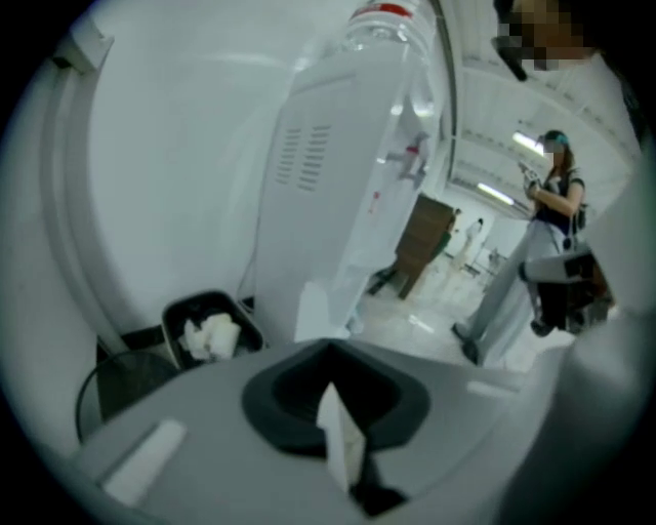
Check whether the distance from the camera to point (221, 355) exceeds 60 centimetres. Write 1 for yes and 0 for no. 0
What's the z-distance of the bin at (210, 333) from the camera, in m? About 0.307 metres.
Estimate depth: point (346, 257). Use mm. Roughly 240 millimetres from the viewpoint.
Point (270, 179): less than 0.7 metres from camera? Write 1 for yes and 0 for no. 1
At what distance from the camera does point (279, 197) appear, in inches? Depth: 11.8 inches.
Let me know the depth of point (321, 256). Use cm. The depth is 25.7 centimetres.
